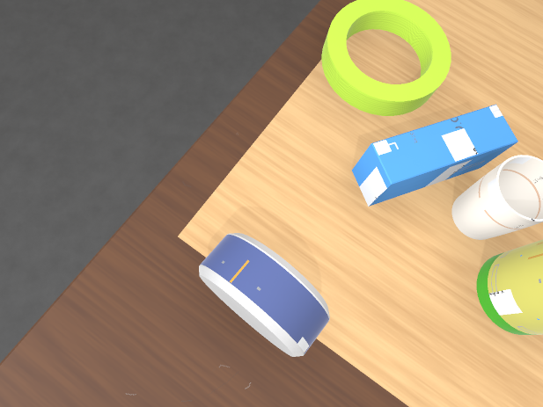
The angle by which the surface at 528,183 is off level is 88 deg.
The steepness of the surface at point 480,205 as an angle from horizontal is 87 deg.
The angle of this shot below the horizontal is 71 deg.
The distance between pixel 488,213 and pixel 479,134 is 6 cm.
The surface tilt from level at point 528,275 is 90 deg.
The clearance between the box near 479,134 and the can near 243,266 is 10 cm.
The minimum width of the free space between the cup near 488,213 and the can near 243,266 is 14 cm.
